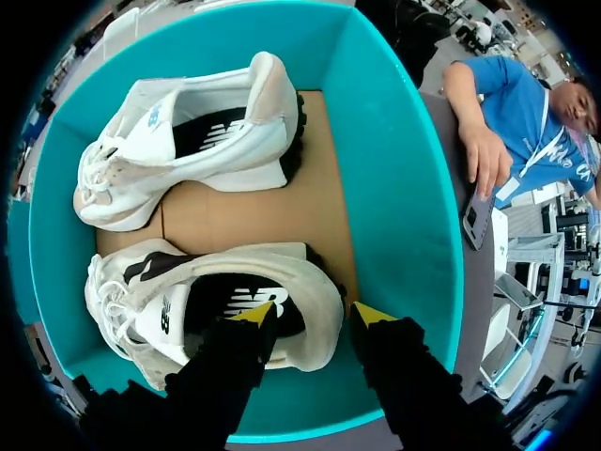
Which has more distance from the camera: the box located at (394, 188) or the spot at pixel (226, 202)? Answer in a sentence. From the camera's viewpoint, the farther of the spot at pixel (226, 202) and the box located at (394, 188) is the spot at pixel (226, 202).
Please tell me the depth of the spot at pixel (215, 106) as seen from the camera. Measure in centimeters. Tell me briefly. The spot at pixel (215, 106) sits 14.0 cm from the camera.
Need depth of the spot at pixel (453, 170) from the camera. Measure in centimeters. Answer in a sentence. The z-distance from the camera to the spot at pixel (453, 170) is 25.7 cm.
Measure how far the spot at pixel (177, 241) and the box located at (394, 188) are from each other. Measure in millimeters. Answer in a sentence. Going straight from the spot at pixel (177, 241) to the box located at (394, 188) covers 213 mm.
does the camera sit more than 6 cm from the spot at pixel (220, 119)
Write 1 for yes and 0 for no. 1
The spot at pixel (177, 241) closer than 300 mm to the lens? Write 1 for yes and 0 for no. 1
